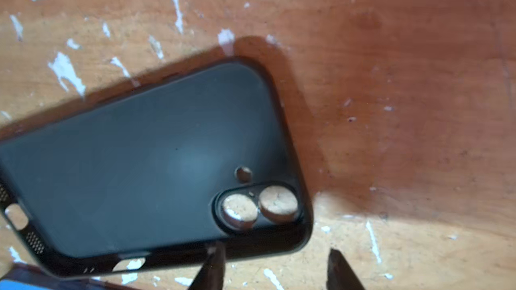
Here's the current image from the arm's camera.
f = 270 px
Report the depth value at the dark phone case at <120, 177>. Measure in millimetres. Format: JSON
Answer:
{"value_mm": 121}
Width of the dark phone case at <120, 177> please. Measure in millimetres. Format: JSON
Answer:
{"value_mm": 78}
